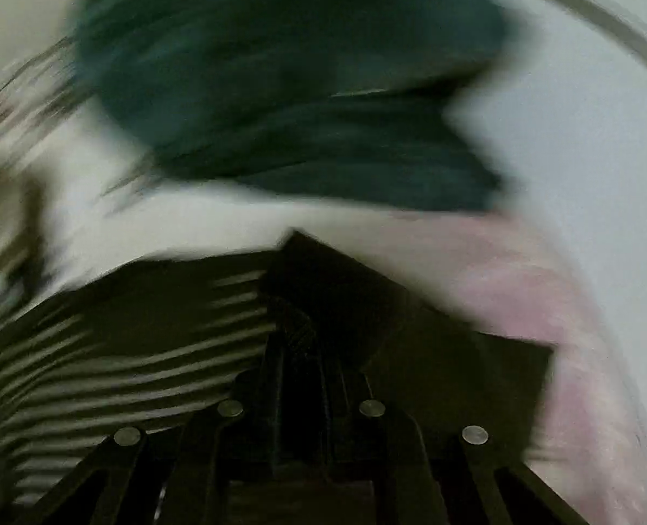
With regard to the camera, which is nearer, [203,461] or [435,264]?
[203,461]

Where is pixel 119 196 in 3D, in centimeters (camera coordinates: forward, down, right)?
(23.7, -5.5, -16.7)

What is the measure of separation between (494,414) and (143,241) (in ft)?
0.863

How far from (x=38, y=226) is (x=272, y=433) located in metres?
0.287

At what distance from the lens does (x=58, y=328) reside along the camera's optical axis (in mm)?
177

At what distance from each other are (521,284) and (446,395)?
10.9cm

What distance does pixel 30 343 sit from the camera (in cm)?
16.9

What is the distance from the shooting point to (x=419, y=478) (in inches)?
2.25

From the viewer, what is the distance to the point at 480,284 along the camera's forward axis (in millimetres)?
216

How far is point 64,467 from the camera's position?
123 mm

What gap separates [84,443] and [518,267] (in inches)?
12.56

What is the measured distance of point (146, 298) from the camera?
193mm

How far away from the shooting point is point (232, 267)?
206mm

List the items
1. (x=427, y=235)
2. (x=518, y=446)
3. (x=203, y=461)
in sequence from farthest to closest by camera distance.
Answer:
1. (x=427, y=235)
2. (x=518, y=446)
3. (x=203, y=461)

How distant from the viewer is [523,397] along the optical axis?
0.590ft

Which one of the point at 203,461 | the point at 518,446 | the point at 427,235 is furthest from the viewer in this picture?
the point at 427,235

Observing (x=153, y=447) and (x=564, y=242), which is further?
(x=564, y=242)

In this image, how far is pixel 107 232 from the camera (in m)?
0.219

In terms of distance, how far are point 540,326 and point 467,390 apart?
85 mm

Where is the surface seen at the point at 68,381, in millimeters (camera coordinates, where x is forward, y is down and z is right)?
(159, 78, -161)

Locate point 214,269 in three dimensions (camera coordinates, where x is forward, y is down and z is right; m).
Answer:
(0.205, 0.004, -0.069)

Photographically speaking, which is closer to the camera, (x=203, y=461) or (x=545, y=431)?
(x=203, y=461)

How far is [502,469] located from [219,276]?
7.23 inches
